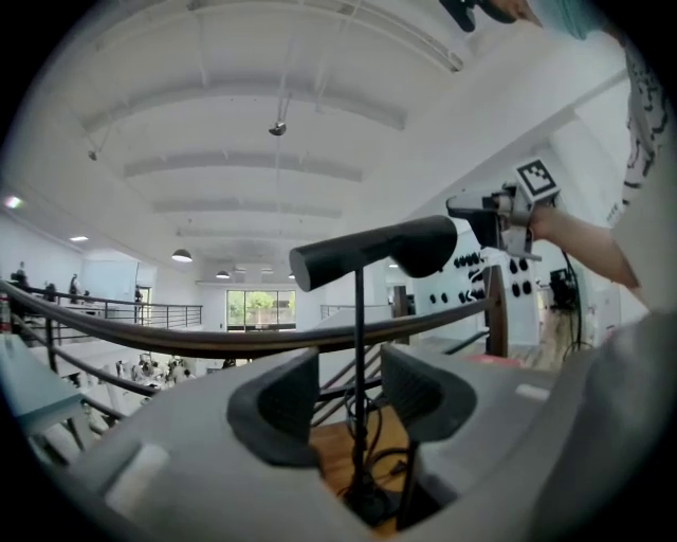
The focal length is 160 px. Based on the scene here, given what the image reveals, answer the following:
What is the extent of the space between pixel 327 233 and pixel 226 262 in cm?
466.8

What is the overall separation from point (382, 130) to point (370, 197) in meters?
1.448

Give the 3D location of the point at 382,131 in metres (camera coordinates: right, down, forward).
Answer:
(0.693, -2.547, 2.408)

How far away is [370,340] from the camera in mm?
551

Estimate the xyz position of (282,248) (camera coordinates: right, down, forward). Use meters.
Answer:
(-2.610, -0.836, 6.422)

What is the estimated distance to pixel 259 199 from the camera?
404.7 cm

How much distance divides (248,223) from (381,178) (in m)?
4.375

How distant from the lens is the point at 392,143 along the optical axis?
2.592 m

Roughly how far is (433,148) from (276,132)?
208.9 centimetres

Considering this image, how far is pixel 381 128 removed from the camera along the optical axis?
2342 millimetres

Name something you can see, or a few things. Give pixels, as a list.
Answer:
- thin stem (360, 348)

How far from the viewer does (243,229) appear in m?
5.042

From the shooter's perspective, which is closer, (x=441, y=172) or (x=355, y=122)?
(x=441, y=172)

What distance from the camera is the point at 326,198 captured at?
4.372 m

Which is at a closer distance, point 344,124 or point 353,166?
point 344,124

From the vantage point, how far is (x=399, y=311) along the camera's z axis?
8.364ft

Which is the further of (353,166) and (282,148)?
(353,166)

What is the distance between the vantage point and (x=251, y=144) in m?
2.408
